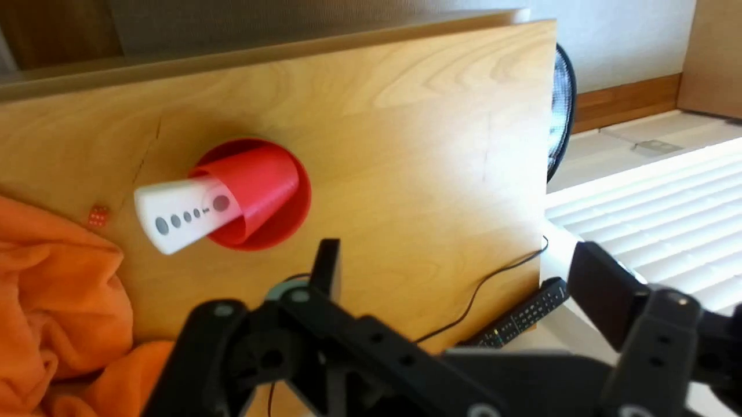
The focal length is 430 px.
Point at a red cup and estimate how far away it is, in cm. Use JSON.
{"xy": [258, 169], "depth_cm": 38.3}
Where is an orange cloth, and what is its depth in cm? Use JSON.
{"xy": [65, 307], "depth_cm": 41.2}
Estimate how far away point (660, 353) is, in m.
0.087
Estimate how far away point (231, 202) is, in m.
0.388
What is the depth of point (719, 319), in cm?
11.3
